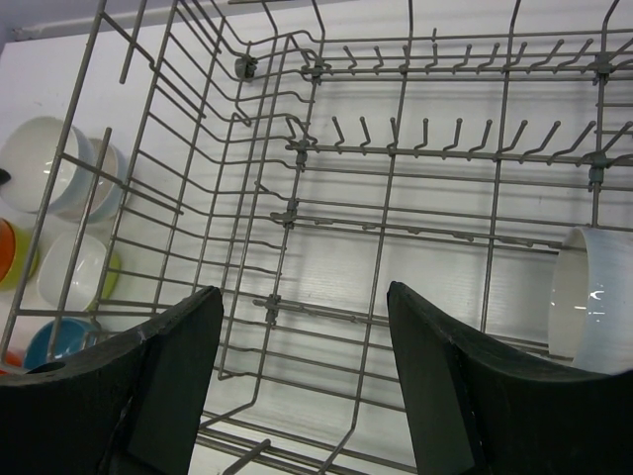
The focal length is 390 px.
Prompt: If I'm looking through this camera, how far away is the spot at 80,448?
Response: approx. 0.063 m

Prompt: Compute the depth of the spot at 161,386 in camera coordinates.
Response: approx. 0.091 m

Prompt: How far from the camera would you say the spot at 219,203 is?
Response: approx. 0.495 m

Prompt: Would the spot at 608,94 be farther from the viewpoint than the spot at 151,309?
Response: no

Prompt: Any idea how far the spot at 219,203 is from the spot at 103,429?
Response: approx. 0.444 m

